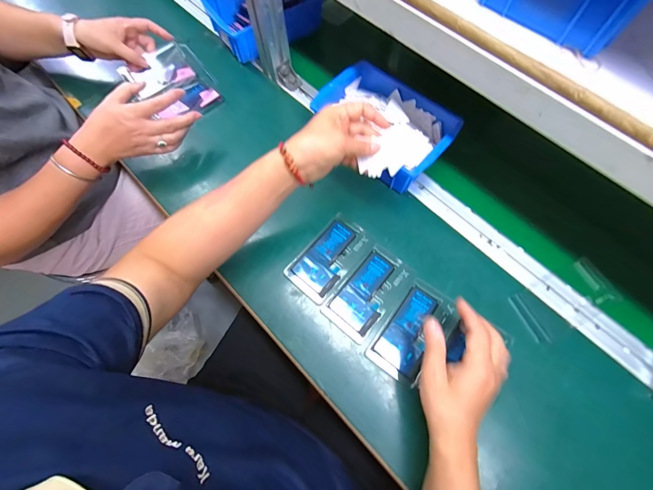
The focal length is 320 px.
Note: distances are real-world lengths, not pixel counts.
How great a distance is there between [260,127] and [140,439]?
0.51 meters

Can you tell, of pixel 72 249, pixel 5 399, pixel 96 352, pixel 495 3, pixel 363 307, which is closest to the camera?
pixel 5 399

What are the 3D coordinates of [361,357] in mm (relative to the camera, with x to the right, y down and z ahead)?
(46, 146, 409)

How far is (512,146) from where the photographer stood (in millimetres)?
850

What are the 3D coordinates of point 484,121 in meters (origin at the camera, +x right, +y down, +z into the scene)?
(0.442, -0.344, 0.880)

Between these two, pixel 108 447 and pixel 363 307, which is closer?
pixel 108 447

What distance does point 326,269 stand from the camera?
1.467ft

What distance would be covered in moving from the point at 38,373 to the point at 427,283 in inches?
15.65

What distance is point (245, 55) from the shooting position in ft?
1.90

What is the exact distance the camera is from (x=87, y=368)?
220mm

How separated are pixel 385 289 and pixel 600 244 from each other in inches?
24.62

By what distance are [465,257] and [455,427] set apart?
240 mm

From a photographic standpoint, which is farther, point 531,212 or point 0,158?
point 531,212

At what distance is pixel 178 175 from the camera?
0.56m

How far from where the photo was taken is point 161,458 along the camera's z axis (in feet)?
0.72

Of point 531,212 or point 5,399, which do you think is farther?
point 531,212

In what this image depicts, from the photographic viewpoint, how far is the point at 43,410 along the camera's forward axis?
189 mm

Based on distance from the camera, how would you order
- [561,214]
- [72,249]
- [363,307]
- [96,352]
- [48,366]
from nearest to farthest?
[48,366] → [96,352] → [363,307] → [72,249] → [561,214]

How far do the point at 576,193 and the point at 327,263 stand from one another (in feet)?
2.31

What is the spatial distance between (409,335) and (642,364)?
29.8 cm

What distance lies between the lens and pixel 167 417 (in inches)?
9.76

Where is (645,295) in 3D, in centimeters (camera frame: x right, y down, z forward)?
(63.6, 10.1, 62.9)

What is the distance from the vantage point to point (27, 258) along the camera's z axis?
0.60 meters
